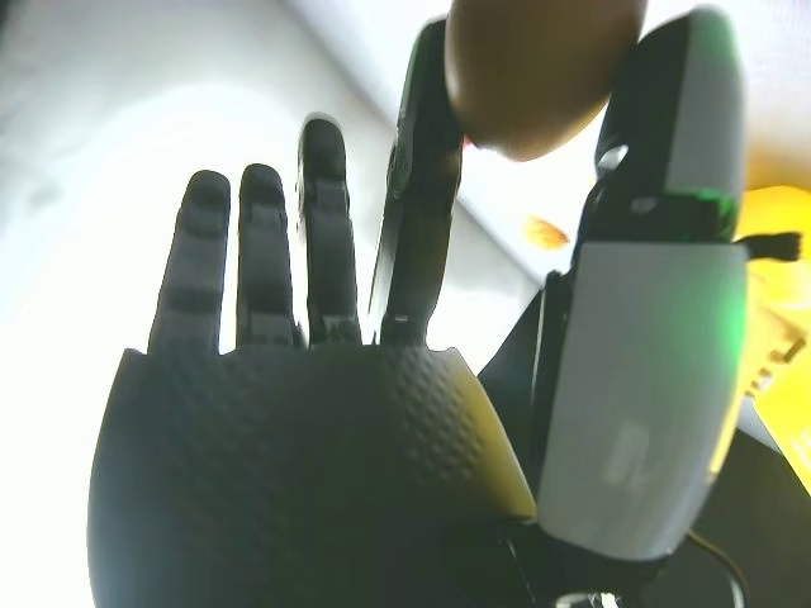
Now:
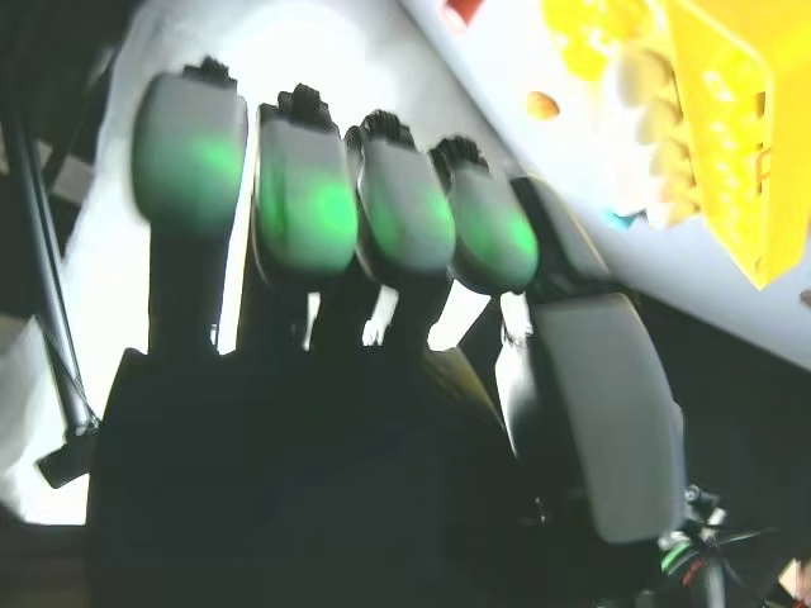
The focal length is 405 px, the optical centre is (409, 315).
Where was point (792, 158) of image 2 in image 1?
out of view
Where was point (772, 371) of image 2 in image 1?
[786, 477]
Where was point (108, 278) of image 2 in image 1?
out of view
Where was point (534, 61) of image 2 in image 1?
[537, 189]
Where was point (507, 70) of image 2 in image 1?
[495, 180]
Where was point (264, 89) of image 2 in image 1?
[137, 219]
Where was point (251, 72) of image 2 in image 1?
[113, 198]
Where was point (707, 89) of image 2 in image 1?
out of view
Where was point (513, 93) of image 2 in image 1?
[502, 201]
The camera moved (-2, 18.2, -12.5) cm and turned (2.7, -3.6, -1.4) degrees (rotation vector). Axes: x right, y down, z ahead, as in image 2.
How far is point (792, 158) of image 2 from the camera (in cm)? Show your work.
In image 1: out of view, so can't triangulate
Depth by eye ≈ 24.9 cm
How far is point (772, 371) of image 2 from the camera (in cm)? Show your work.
In image 1: (786, 477)
Lens distortion: too large to triangulate
Depth by eye ≈ 63.3 cm
